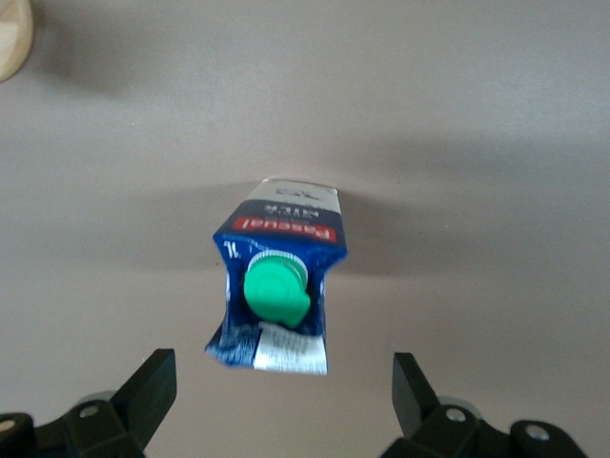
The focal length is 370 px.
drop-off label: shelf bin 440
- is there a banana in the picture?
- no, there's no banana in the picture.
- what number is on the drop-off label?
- bin 440
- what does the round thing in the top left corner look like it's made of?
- it looks like it's made of light-coloured wood.
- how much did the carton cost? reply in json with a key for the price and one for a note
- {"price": null, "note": "can't tell the price from the photo"}
